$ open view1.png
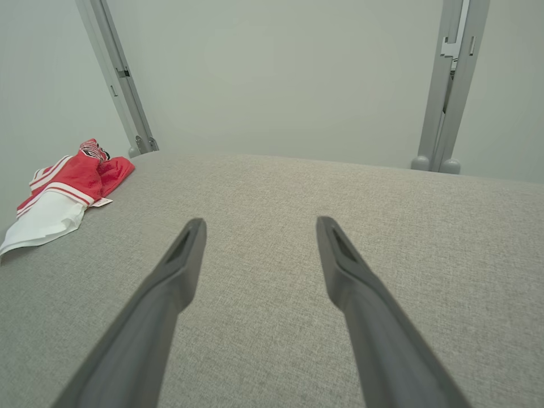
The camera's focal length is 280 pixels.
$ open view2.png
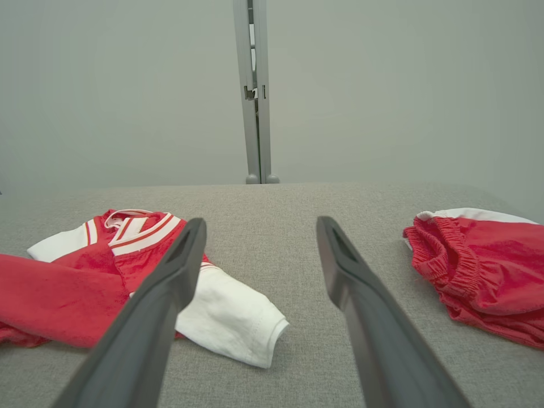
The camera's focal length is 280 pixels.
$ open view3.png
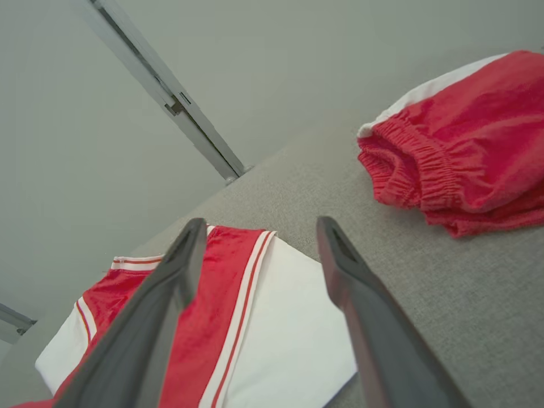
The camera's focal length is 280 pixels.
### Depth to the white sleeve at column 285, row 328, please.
Around 20.6 cm

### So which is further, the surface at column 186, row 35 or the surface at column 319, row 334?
The surface at column 186, row 35

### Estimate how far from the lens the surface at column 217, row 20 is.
Around 61.9 cm

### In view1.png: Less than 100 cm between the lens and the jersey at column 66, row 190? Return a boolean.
True

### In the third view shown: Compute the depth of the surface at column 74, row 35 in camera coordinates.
Around 58.4 cm

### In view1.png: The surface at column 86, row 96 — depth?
Around 82.4 cm

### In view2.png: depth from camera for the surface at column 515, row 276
Around 26.1 cm

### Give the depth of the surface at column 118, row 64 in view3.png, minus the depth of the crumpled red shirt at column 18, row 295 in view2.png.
39.2 cm

